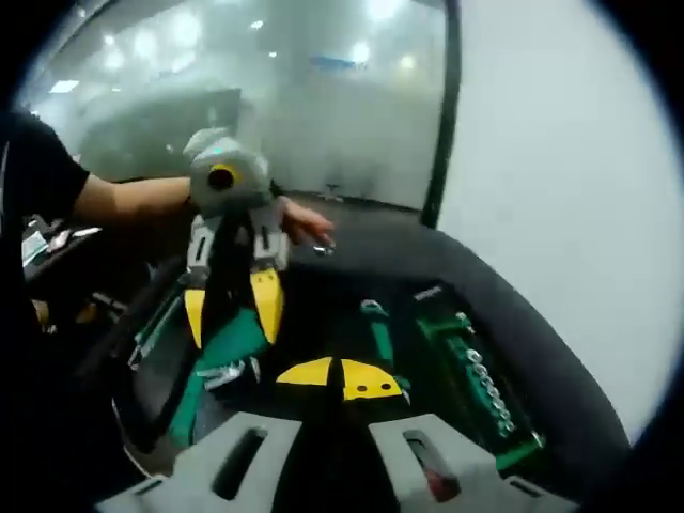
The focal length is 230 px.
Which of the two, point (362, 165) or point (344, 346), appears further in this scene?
point (362, 165)

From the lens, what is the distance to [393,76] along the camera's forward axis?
0.579 m

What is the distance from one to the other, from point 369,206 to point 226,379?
0.747 m

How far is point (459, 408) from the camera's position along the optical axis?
0.121 meters

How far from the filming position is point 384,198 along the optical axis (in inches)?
30.99

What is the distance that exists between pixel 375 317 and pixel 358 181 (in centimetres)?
63.3

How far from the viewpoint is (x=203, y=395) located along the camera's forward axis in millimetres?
106

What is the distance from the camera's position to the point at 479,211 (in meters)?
0.538

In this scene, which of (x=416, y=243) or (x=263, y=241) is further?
(x=416, y=243)

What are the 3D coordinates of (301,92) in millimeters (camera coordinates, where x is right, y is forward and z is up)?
(-126, 603, 545)

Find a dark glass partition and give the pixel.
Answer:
(321, 108)

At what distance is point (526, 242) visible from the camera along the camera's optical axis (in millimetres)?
367

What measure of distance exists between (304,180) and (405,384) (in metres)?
0.725

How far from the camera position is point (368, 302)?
23.3 centimetres

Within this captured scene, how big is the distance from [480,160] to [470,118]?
16.8cm

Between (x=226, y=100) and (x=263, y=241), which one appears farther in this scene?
(x=226, y=100)

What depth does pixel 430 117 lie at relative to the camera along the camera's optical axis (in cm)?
64.8

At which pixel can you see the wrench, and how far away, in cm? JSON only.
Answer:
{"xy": [384, 342], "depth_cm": 18.2}

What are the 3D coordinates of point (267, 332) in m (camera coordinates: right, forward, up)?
(-0.051, 0.149, -0.055)
